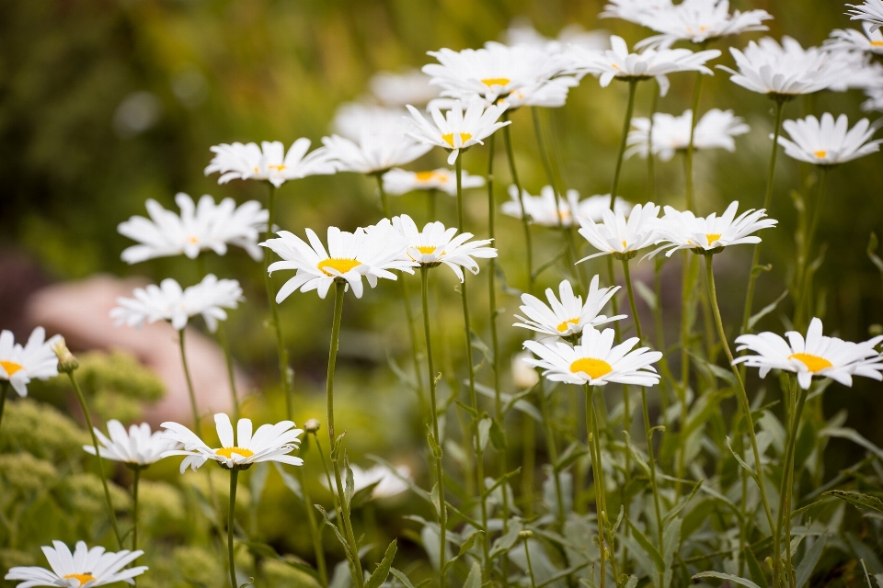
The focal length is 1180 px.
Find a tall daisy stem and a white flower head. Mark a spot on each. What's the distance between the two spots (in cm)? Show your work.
Tall daisy stem: at (739, 389), depth ≈ 64.0 cm
White flower head: at (637, 62), depth ≈ 67.8 cm
Difference across the image ≈ 19.1 cm
Depth difference = 67.8 - 64.0 = 3.8 cm
Total distance = √(difference across the image² + depth difference²) = √(19.1² + 3.8²) = 19.5 cm
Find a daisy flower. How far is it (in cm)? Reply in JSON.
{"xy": [339, 259], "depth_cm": 62.0}
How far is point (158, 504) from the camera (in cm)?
85.5
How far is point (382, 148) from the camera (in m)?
0.750
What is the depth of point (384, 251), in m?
0.617
